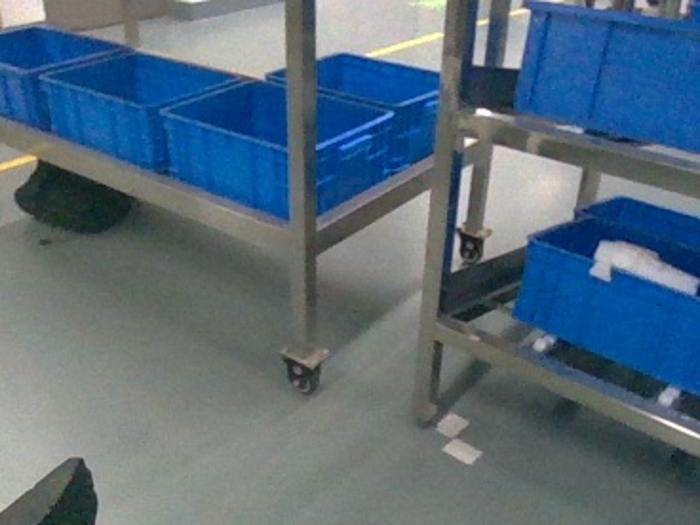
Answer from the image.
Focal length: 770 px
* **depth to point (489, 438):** 1.59 metres
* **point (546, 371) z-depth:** 1.36 metres
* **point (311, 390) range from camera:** 1.71 metres
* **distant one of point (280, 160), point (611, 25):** Point (280, 160)
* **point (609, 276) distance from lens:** 1.35 metres
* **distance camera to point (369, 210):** 1.70 metres
